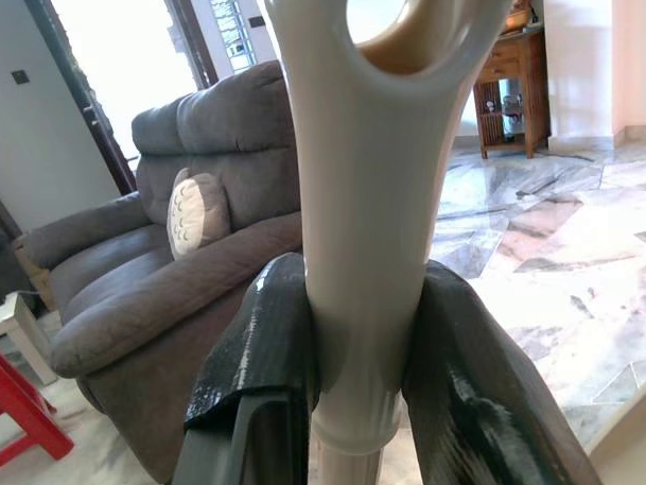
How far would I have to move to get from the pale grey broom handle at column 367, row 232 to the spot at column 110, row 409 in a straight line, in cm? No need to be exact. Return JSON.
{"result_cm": 97}
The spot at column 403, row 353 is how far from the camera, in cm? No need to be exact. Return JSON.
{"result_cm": 8}
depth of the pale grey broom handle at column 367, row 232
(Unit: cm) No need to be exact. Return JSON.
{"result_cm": 6}
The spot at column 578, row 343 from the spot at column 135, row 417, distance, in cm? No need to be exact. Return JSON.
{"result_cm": 108}
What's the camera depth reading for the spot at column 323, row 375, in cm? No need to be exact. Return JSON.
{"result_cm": 8}
